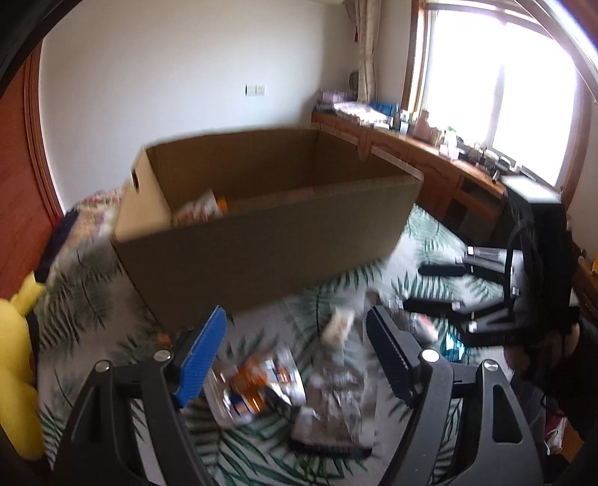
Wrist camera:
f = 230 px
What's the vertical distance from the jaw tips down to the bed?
8.7 centimeters.

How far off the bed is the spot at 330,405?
1.7 centimeters.

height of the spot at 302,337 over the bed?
0.0 centimeters.

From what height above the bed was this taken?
19.8 centimeters.

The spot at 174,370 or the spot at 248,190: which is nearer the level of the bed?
The spot at 248,190.

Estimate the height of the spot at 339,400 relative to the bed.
1.9 centimeters.

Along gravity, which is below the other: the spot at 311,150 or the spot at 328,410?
The spot at 328,410.

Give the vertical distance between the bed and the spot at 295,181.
2.0 centimeters.

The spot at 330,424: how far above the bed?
1.5 centimeters.

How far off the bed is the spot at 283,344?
0.0 centimeters.

